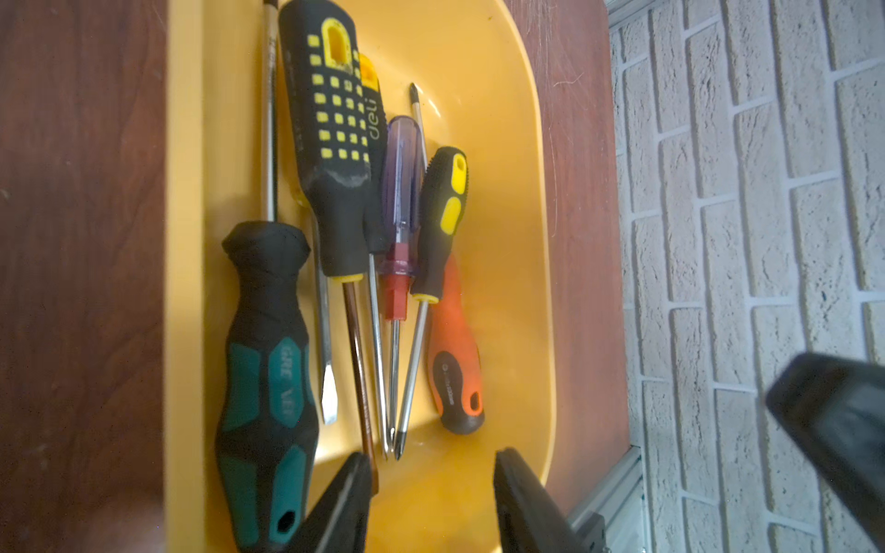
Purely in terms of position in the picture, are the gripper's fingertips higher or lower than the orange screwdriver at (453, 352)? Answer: lower
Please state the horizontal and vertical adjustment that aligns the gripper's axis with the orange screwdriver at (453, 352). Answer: right by 9 millimetres and down by 20 millimetres
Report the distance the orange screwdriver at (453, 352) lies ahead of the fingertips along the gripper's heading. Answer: 73 millimetres
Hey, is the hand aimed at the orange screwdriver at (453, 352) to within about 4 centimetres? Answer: yes
